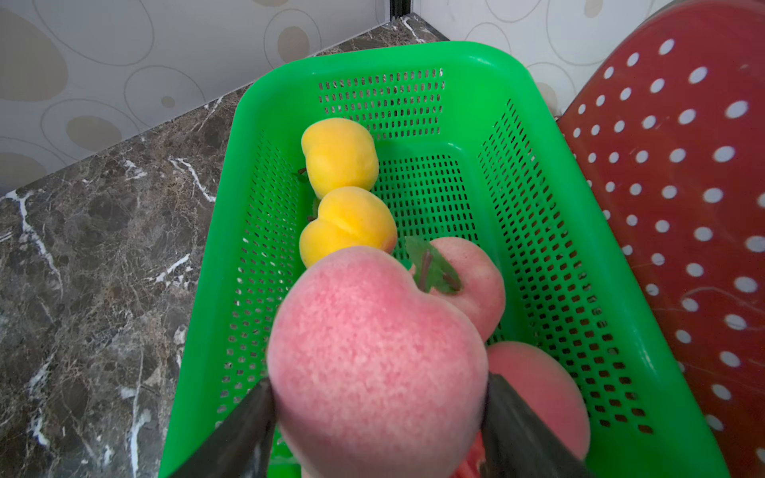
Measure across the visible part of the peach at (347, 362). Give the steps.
Real size: about 6.8 cm
Edge pixels: (267, 362), (487, 362)
Apparent size = 487 - 267 = 220 px
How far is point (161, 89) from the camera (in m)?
0.414
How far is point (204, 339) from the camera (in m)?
0.157
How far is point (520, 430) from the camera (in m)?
0.070
